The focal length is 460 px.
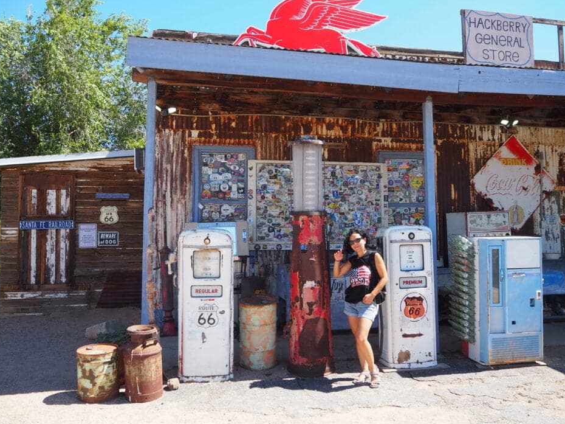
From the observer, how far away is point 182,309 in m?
5.35

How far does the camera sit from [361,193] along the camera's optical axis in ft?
28.5

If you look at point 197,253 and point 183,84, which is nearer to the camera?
point 197,253

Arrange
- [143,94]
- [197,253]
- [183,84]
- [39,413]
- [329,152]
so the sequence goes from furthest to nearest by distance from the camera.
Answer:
[143,94] → [329,152] → [183,84] → [197,253] → [39,413]

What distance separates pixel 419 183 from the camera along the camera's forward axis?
8.95 metres

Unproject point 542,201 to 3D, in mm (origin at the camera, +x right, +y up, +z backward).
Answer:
(5355, 214, -9639)

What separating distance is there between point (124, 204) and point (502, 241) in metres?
7.18

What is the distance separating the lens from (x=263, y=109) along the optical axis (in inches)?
327

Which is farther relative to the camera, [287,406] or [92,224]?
[92,224]

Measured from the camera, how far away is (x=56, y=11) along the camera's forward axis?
55.3 ft

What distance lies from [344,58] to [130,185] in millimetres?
5552

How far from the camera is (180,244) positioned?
540 cm

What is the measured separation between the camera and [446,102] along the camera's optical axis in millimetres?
7095

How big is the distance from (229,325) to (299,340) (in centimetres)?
86

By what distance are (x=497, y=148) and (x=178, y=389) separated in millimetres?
7740

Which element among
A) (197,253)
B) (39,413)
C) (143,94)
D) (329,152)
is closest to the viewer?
(39,413)

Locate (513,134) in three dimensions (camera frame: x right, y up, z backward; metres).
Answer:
(4.72, 1.58, -9.53)

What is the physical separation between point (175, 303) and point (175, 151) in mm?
2637

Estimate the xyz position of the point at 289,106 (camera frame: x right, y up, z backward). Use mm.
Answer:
(125, 1892, -8321)

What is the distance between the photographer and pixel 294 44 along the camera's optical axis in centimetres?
798

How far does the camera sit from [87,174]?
373 inches

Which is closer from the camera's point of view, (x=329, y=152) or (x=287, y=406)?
(x=287, y=406)

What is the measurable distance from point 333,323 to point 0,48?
1490 centimetres
